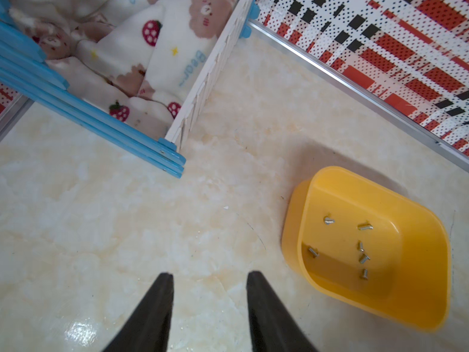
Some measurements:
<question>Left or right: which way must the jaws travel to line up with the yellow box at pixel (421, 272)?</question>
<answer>Right.</answer>
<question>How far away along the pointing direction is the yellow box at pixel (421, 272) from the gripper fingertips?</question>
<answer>15.5 cm.</answer>
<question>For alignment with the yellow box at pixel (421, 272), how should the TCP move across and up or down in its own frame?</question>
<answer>Right 34.3 cm, then down 19.5 cm.</answer>
